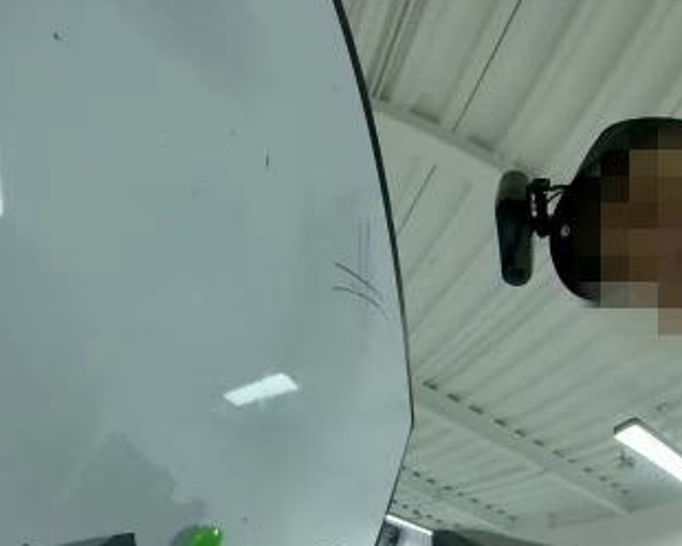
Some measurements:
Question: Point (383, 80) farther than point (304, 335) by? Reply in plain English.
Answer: I'd say 1.26 metres.

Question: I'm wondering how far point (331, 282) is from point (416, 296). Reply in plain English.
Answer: Roughly 1.85 metres in a straight line.

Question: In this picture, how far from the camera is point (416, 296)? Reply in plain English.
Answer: Its depth is about 2.11 metres.

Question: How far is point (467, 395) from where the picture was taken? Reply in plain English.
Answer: Roughly 2.45 metres from the viewpoint.

